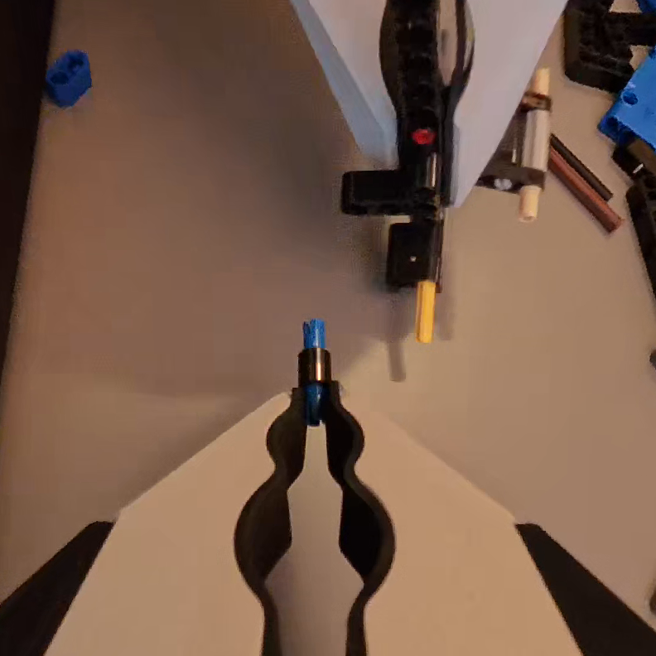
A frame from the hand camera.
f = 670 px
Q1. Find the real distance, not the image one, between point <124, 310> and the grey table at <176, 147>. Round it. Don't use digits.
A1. Six centimetres.

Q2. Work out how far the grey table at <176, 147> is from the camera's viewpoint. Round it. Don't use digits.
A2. Twenty-two centimetres.

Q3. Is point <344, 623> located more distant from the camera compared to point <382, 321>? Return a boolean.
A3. False

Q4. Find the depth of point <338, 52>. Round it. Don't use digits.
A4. Fifteen centimetres.

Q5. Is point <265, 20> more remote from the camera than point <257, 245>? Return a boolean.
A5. True

